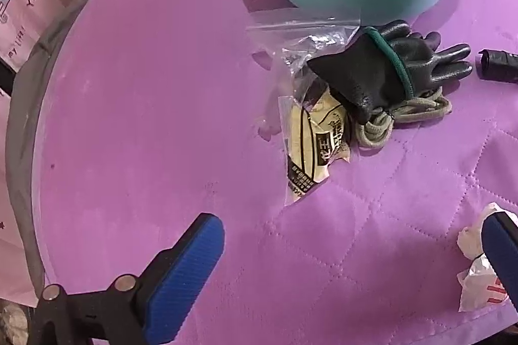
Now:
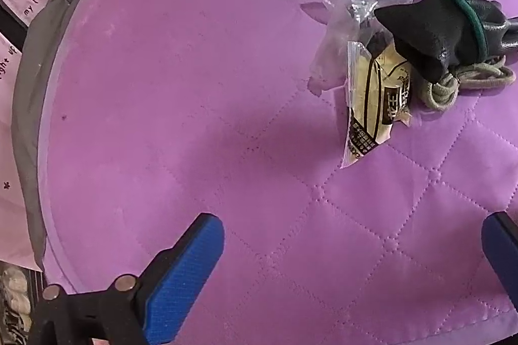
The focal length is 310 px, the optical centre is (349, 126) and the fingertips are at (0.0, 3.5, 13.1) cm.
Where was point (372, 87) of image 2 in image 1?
[305, 134]
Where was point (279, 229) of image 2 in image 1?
[238, 261]
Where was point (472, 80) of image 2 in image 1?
[407, 115]
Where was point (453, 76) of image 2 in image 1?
[387, 113]
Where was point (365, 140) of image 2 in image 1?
[304, 180]
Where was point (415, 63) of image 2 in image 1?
[347, 107]
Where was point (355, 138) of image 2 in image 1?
[296, 179]
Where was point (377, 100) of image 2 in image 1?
[311, 145]
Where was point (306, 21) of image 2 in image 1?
[257, 70]
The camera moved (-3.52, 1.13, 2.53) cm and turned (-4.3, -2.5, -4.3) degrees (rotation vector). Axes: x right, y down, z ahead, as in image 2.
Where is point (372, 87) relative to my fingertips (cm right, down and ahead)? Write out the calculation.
Match in image 1: (305, 134)
Lens distortion: small
Corrected for the turn = (305, 134) rotated by (4.3, 2.5, 4.3) degrees = (319, 108)
Disparity in x = 319 - 372 = -53 px
Pixels from centre = 319 - 349 = -30 px
Depth = (focal length · move right - pixels from centre · move ahead) / disparity = (310 · (-3.52) - (-30) · 2.53) / (-53) = (-1091.2 - (-75.9)) / (-53) = -1015.3 / (-53) = 19.2 cm
Right of the camera = (x - centre x) · depth / focal length = (372 - 349) · 19.2 / 310 = 1.4 cm
Down from the camera = (y - centre y) · depth / focal length = (87 - 126) · 19.2 / 310 = -2.4 cm
From the fingertips = (right, down, depth) - fingertips = (1.4, -2.4, 19.2) - (0.0, 3.5, 13.1) = (1.4, -5.9, 6.1) cm
Between the fingers? no
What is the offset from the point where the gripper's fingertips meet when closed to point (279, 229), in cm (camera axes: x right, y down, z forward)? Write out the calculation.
Match in image 1: (238, 261)
Lens distortion: too large to triangulate
Estimated depth ≈ 19.6 cm
Right of the camera ≈ -4.7 cm
Down from the camera ≈ 6.9 cm
From the fingertips = (right, down, depth) - fingertips = (-4.7, 6.9, 19.6) - (0.0, 3.5, 13.1) = (-4.7, 3.4, 6.5) cm
Between the fingers? no
